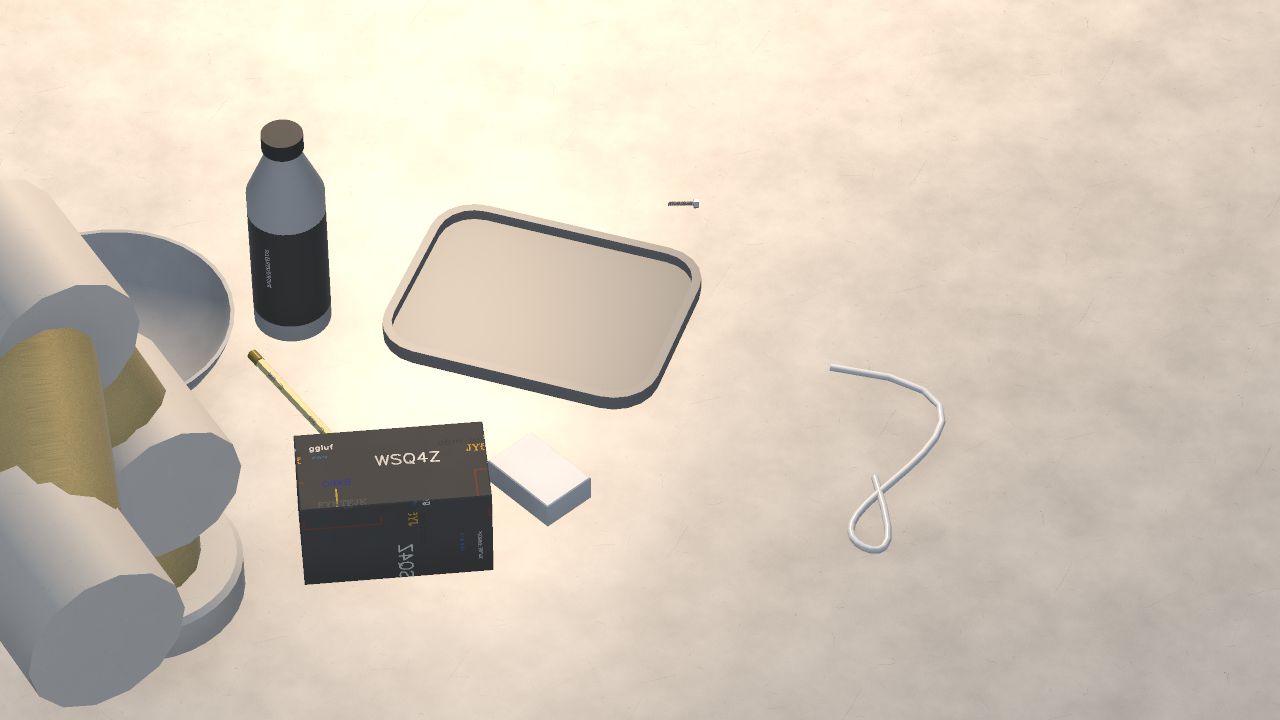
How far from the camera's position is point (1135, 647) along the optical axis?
3.19 m

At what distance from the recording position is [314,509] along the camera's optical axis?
3.17m

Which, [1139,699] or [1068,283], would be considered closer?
[1139,699]

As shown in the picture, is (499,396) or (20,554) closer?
(20,554)

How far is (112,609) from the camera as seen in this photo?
9.299 feet

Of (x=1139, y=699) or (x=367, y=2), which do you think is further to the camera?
(x=367, y=2)

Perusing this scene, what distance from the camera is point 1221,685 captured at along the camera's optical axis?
3.17 m

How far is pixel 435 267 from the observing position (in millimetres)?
3448

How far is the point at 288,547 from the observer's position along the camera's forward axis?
3.25 metres

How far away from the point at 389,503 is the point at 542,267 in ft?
1.08

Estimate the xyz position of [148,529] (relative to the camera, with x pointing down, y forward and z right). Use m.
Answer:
(0.112, 3.096, -0.323)

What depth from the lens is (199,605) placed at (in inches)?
124.62

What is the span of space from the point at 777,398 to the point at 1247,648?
0.39 m

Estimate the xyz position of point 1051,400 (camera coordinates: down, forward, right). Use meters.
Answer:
(0.029, 3.359, 0.294)

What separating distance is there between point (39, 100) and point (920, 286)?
0.69 metres

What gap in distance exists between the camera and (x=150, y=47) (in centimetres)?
362.6

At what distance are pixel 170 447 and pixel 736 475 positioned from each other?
448mm
